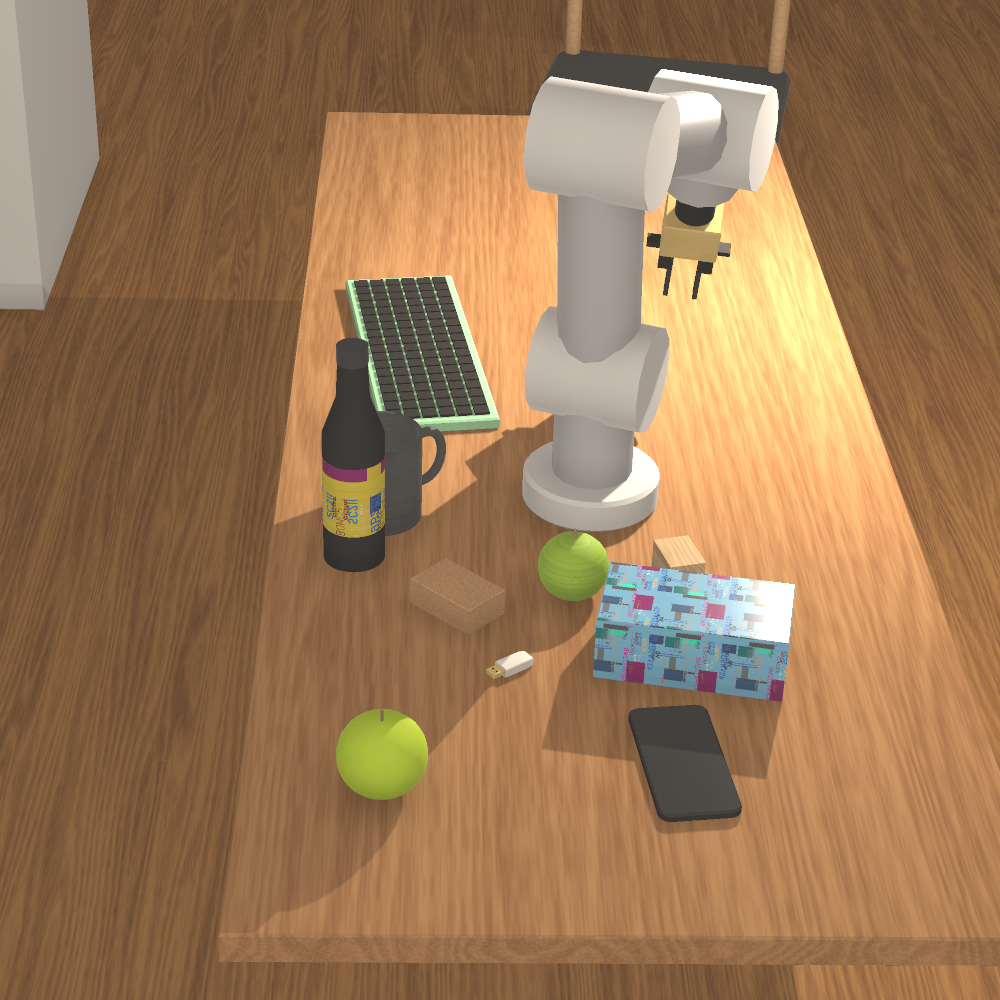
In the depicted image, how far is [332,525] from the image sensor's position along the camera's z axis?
1980 millimetres

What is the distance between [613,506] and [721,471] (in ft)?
0.58

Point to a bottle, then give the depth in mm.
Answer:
(353, 467), 1938 mm

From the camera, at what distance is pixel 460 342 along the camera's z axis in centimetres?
237.8

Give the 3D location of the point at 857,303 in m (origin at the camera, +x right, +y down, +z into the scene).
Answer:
(0.700, -0.385, 4.055)

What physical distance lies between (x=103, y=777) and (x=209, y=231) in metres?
1.75

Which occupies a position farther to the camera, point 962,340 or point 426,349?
point 962,340

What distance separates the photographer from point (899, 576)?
2.02 m

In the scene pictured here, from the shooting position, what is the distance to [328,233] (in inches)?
104.76

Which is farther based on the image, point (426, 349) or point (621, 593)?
point (426, 349)

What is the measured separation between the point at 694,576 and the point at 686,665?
0.10m

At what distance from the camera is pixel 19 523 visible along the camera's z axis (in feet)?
10.80

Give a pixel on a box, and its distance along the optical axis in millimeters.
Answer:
(457, 596), 1921 millimeters

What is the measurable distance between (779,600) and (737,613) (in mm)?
46

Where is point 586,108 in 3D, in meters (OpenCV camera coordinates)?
(0.078, -0.351, 1.856)

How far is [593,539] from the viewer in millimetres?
1955

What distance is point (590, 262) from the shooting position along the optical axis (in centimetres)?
193.2

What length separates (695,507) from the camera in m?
2.12

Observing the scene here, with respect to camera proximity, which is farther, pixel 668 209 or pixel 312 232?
pixel 312 232
